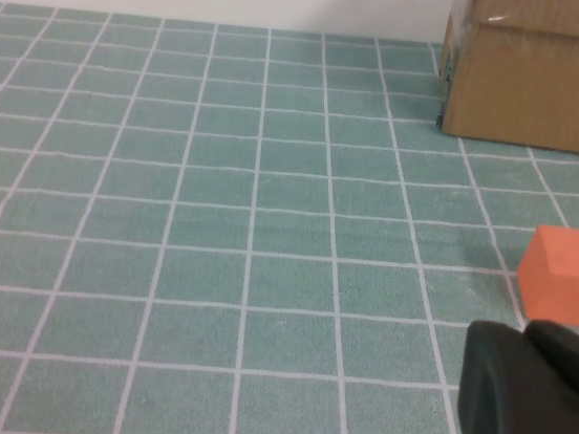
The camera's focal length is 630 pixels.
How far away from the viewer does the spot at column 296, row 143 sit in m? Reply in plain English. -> The depth of the spot at column 296, row 143 is 0.458 m.
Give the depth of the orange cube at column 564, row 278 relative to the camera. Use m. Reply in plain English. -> The range from the camera to the orange cube at column 564, row 278 is 0.320 m.
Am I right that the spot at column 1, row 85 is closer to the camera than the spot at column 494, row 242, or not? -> No
